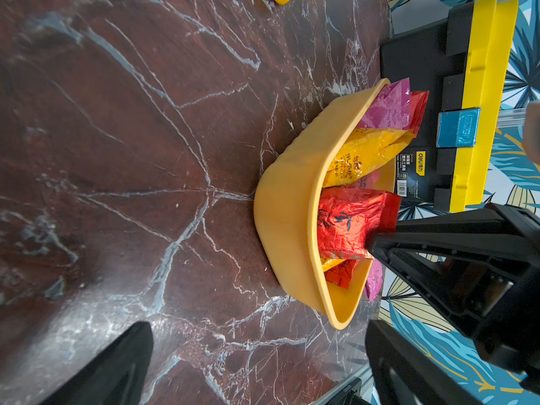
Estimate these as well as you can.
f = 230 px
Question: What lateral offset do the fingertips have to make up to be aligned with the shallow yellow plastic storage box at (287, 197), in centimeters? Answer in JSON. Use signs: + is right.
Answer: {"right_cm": 2.0}

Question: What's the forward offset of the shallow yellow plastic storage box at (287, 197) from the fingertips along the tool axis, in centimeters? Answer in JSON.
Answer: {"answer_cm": 8.0}

